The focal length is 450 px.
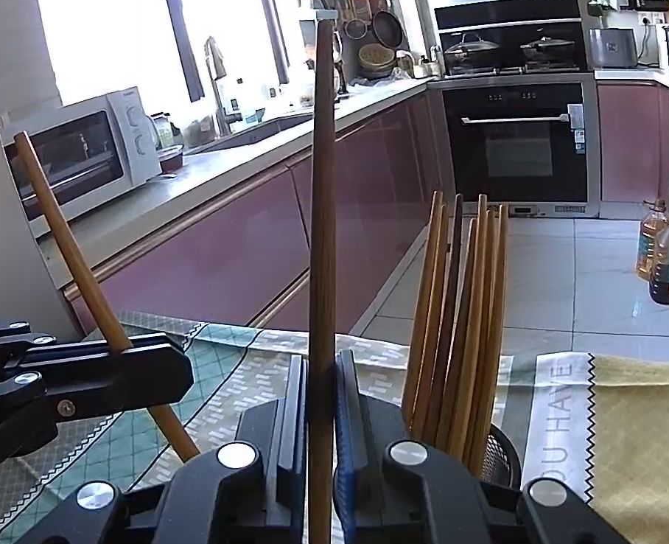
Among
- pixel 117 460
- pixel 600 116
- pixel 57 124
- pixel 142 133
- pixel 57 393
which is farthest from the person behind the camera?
pixel 600 116

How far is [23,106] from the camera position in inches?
39.01

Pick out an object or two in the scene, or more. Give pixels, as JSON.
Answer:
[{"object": "dark mesh holder", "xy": [498, 455]}]

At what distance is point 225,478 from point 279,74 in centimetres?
254.0

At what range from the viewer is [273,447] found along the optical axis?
0.084 metres

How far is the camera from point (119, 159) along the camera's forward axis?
37.05 inches

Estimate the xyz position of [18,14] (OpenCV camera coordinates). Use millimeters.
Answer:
(-902, -738, 905)

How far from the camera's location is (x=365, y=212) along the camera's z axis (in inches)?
65.77

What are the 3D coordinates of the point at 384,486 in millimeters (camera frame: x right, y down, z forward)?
(9, 39, 76)

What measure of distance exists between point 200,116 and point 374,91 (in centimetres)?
97.5

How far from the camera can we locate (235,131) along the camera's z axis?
1.641 meters

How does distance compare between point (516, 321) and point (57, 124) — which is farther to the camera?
point (516, 321)

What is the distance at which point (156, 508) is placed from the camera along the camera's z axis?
7.0 cm

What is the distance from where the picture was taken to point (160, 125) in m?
1.445

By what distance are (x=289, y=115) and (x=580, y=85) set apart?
56.85 inches

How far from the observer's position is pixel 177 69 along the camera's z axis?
167.1cm

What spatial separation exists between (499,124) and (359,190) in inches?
42.27
